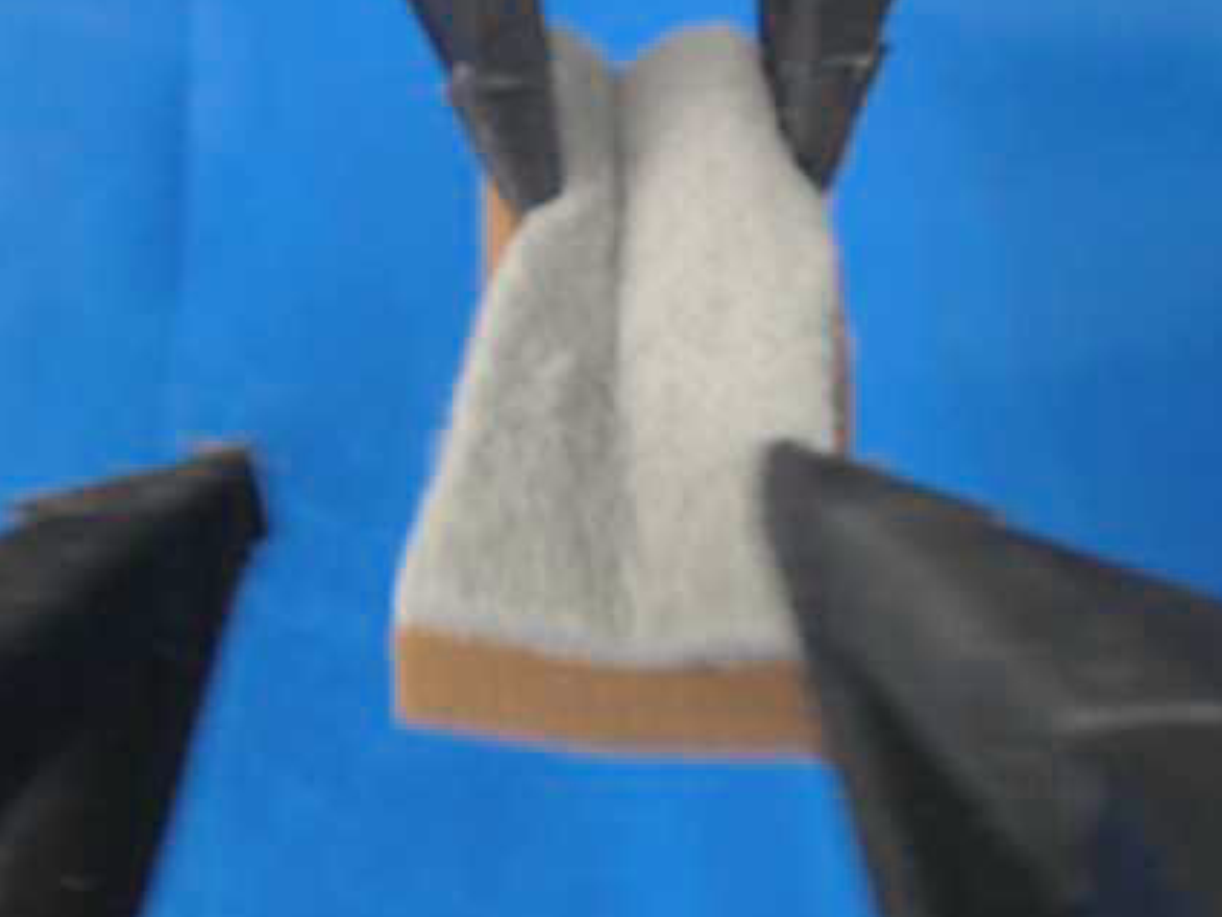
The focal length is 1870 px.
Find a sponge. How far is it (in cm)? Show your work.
Position in the image: (632, 442)
Opposite edges: (463, 372), (844, 407)
Size in pixels = sqrt((844 - 463)**2 + (407 - 372)**2) = 383 px
Physical size ~ 4.8 cm
Distance from the camera = focal length * physical size / size in pixels = 1870 * 4.8 / 383 = 23.4 cm
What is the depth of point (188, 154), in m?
0.481
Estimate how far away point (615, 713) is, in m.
0.226
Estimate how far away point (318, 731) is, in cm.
37.6
